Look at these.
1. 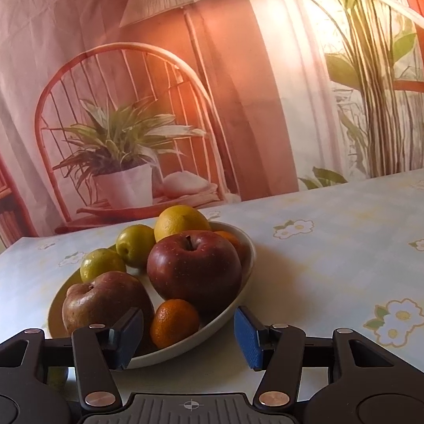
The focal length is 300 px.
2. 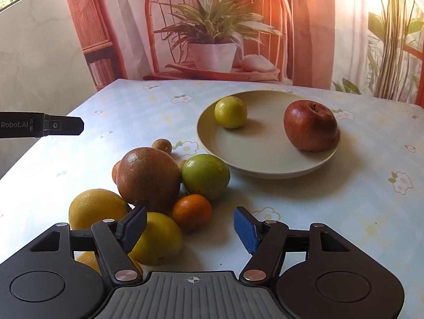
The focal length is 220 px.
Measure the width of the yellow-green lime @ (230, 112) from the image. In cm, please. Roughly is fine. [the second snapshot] 5 centimeters
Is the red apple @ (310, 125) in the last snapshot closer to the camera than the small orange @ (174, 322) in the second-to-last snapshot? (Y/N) N
